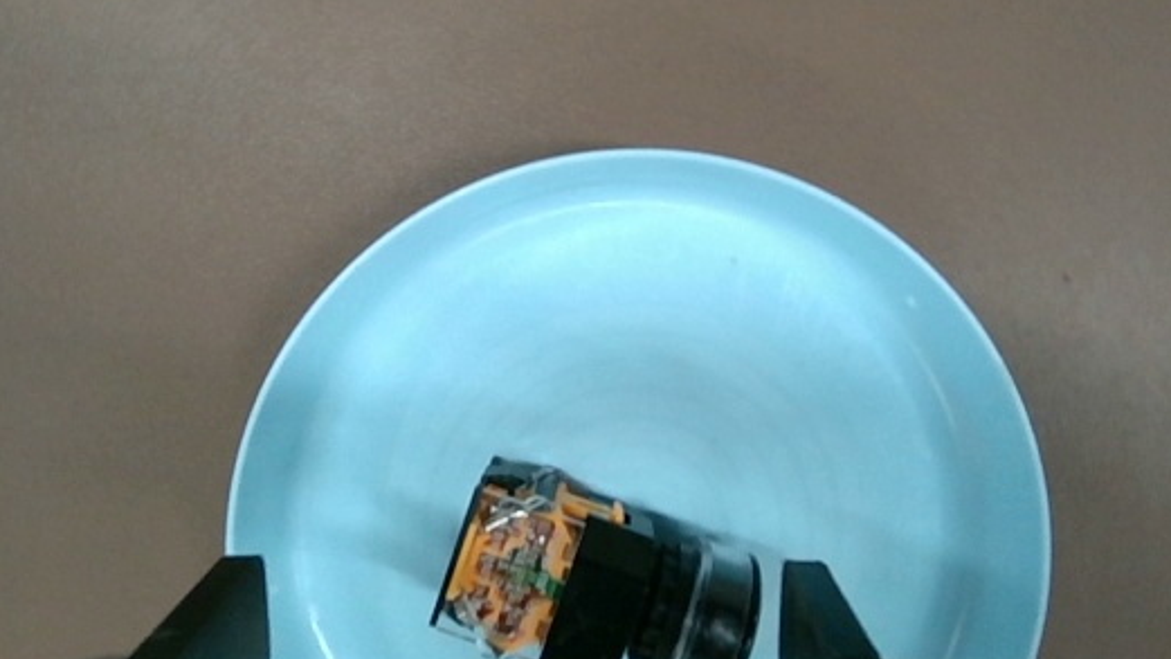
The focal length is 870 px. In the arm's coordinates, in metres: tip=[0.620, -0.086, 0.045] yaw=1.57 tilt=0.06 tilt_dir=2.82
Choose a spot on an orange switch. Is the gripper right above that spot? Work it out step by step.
Orange switch: at (594, 590)
Where the gripper would land: (528, 566)
Gap right in the picture: about 0.014 m
Gap up in the picture: about -0.005 m
Picture right, in the arm's axes = (cos(yaw), sin(yaw)) = (cos(1.57), sin(1.57)) = (0.001, 1.000)
Picture up, in the arm's axes = (-sin(yaw), cos(yaw)) = (-1.000, 0.001)
Move = gap right * picture right + gap up * picture up = 0.014 * (0.001, 1.000) + (-0.005) * (-1.000, 0.001) = (0.005, 0.014) m
Target = tip + move = (0.620, -0.086) + (0.005, 0.014) = (0.625, -0.072) m
Distance to move = sqrt(0.005^2 + 0.014^2) = 0.015 m
Lined up (within 0.02 m)? 0.015 < 0.02, so yes
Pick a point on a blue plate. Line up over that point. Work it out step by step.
Blue plate: at (641, 291)
Where the gripper would land: (528, 566)
Gap right in the picture: about 0.027 m
Gap up in the picture: about 0.057 m
Picture right, in the arm's axes = (cos(yaw), sin(yaw)) = (cos(1.57), sin(1.57)) = (0.001, 1.000)
Picture up, in the arm's axes = (-sin(yaw), cos(yaw)) = (-1.000, 0.001)
Move = gap right * picture right + gap up * picture up = 0.027 * (0.001, 1.000) + 0.057 * (-1.000, 0.001) = (-0.057, 0.027) m
Target = tip + move = (0.620, -0.086) + (-0.057, 0.027) = (0.563, -0.059) m
Distance to move = sqrt((-0.057)^2 + 0.027^2) = 0.063 m
Lined up to begin with (within 0.02 m)? 0.063 >= 0.02, so no
